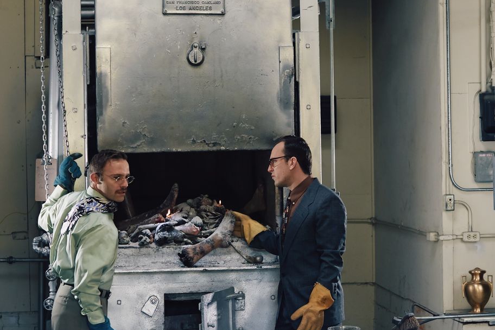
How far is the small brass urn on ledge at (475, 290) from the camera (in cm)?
687.9
